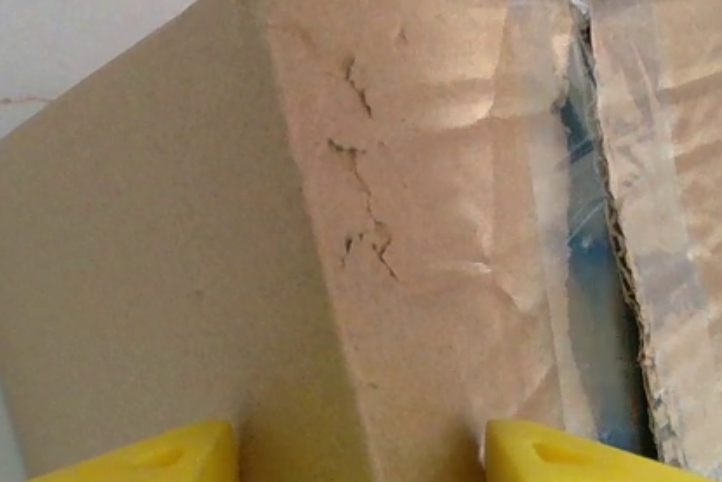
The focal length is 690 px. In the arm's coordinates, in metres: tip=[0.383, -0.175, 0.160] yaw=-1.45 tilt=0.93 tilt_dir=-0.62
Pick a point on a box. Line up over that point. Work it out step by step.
Box: pixel (190, 254)
Where the gripper would land: (356, 453)
Error right in the image ≈ -0.020 m
Error up in the image ≈ 0.028 m
Image right, in the arm's axes = (cos(yaw), sin(yaw)) = (cos(-1.45), sin(-1.45)) = (0.121, -0.993)
Image up, in the arm's axes = (-sin(yaw), cos(yaw)) = (0.993, 0.121)
Move = error right · image right + error up · image up = -0.020 · (0.121, -0.993) + 0.028 · (0.993, 0.121) = (0.025, 0.023) m
Goal = tip + move = (0.383, -0.175) + (0.025, 0.023) = (0.408, -0.152) m
Length of the move = √(0.025² + 0.023²) = 0.034 m
Lined up already (within 0.02 m)? 0.034 ≥ 0.02, so no
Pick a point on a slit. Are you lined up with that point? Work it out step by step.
Slit: pixel (592, 220)
Where the gripper would land: (356, 453)
Error right in the image ≈ 0.032 m
Error up in the image ≈ 0.033 m
Image right, in the arm's axes = (cos(yaw), sin(yaw)) = (cos(-1.45), sin(-1.45)) = (0.121, -0.993)
Image up, in the arm's axes = (-sin(yaw), cos(yaw)) = (0.993, 0.121)
Move = error right · image right + error up · image up = 0.032 · (0.121, -0.993) + 0.033 · (0.993, 0.121) = (0.037, -0.028) m
Goal = tip + move = (0.383, -0.175) + (0.037, -0.028) = (0.420, -0.203) m
Length of the move = √(0.037² + (-0.028)²) = 0.046 m
Lined up (within 0.02 m)? 0.046 ≥ 0.02, so no
